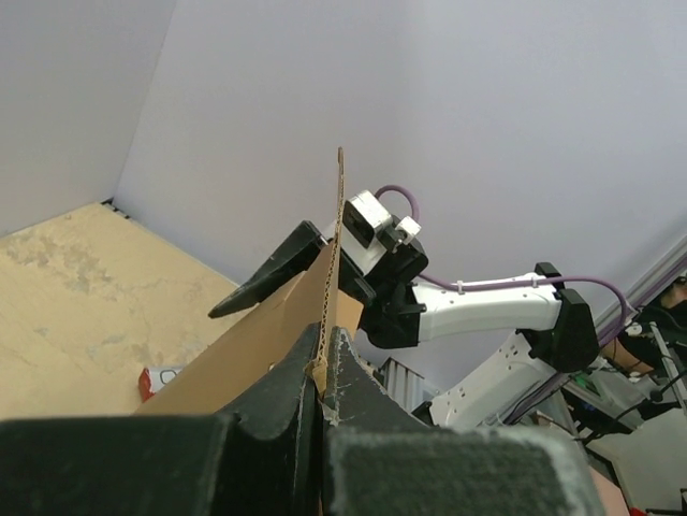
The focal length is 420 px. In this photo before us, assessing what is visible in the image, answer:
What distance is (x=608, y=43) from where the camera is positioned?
0.672 metres

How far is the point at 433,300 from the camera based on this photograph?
1.688ft

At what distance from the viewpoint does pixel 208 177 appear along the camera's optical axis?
890mm

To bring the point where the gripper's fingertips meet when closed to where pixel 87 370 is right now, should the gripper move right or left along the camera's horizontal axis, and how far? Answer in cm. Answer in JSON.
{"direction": "left", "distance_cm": 36.4}

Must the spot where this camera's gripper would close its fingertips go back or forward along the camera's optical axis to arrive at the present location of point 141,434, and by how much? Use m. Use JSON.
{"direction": "back", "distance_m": 0.116}

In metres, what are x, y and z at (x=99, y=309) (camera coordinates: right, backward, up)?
(-0.410, -0.676, -0.078)

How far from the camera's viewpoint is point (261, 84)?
0.798 meters

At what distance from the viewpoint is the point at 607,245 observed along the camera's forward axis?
80.1 cm

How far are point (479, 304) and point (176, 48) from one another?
0.733m

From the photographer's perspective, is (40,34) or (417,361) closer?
(40,34)

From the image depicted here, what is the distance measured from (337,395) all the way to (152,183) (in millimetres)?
958

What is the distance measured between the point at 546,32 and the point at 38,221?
37.13 inches

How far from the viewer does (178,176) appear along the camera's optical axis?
2.953 ft

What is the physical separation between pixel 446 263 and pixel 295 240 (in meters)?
0.534

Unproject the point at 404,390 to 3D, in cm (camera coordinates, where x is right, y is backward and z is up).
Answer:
(11.9, -92.5, -28.6)

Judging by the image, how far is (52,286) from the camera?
66.2 cm

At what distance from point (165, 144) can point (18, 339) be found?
0.474 metres

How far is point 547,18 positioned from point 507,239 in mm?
384

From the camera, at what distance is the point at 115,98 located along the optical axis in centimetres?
75.9

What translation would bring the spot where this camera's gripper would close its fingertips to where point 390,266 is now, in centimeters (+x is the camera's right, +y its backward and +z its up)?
(5.2, -31.0, 1.9)

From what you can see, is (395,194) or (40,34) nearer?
(40,34)

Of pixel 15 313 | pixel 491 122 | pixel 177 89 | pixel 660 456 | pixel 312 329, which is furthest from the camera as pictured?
pixel 660 456

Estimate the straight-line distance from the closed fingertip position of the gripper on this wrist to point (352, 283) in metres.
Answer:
0.235

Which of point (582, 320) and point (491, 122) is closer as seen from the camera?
point (582, 320)

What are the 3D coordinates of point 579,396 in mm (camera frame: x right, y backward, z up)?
(759, -1376, -446)

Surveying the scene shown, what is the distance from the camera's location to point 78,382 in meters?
0.565

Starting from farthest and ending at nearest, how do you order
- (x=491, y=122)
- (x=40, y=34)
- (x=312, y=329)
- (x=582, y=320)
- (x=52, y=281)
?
(x=491, y=122) > (x=52, y=281) > (x=40, y=34) > (x=582, y=320) > (x=312, y=329)
